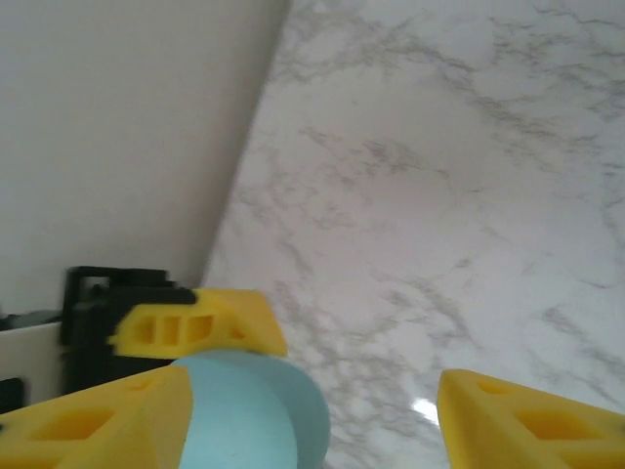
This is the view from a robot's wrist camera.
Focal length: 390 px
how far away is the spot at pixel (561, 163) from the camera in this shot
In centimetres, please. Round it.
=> 32
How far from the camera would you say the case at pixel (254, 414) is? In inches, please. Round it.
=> 4
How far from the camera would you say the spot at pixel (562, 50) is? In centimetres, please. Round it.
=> 33
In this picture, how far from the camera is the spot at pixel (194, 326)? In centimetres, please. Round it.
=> 14
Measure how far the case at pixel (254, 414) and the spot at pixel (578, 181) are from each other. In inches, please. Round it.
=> 13
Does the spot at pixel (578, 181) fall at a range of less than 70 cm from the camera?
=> yes
